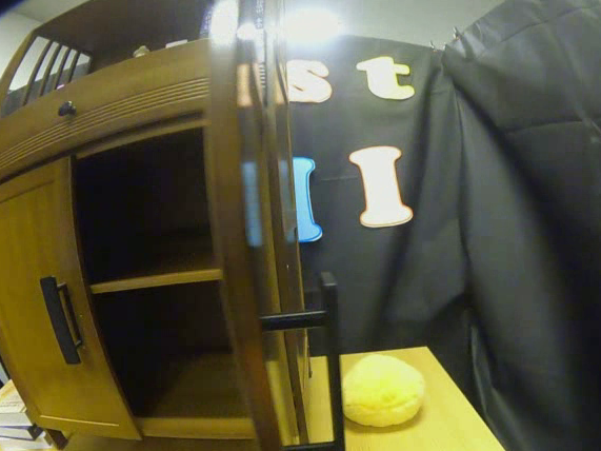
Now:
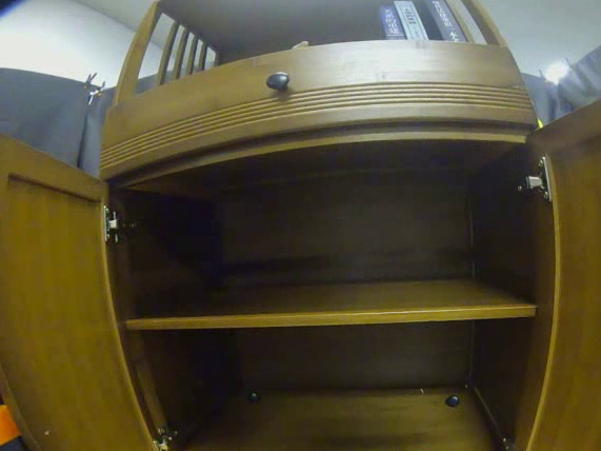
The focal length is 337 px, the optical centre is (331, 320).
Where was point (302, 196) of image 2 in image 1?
[138, 179]
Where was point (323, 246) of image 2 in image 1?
[155, 222]
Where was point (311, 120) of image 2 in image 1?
[82, 138]
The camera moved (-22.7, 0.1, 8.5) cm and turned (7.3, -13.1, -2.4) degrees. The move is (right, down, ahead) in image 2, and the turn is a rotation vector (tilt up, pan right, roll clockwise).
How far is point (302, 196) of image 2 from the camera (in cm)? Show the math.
In image 1: (138, 179)
Lens distortion: too large to triangulate
Depth by eye ≈ 70.7 cm
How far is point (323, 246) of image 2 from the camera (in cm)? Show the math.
In image 1: (155, 222)
Lens distortion: too large to triangulate
Depth by eye ≈ 72.9 cm
